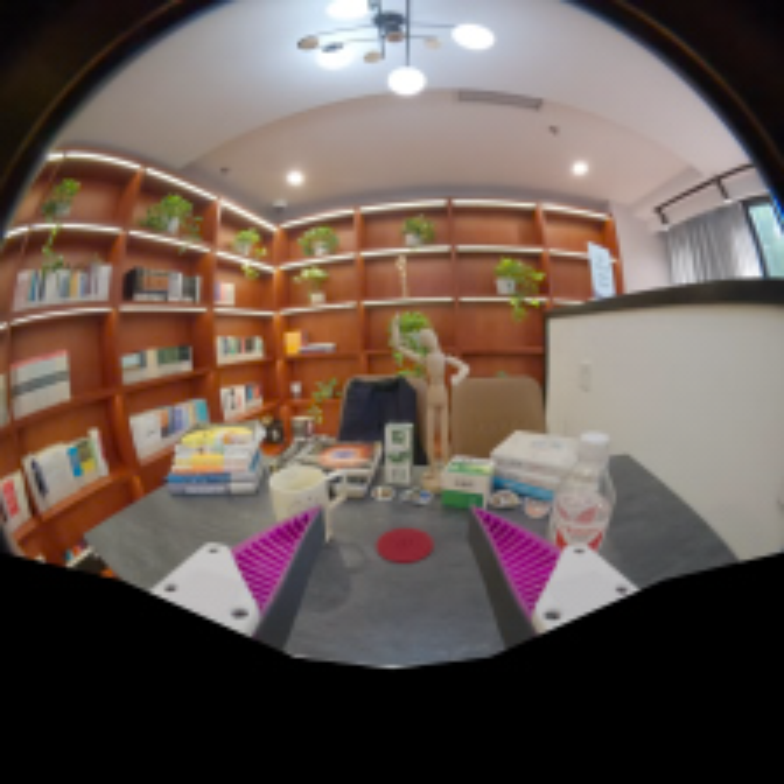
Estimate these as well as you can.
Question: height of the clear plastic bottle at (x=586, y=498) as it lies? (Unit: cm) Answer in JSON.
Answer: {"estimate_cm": 22.1}

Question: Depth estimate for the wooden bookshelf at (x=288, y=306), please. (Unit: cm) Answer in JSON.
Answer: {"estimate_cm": 273.2}

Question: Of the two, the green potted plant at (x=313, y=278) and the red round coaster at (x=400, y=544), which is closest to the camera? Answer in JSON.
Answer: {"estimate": "red round coaster"}

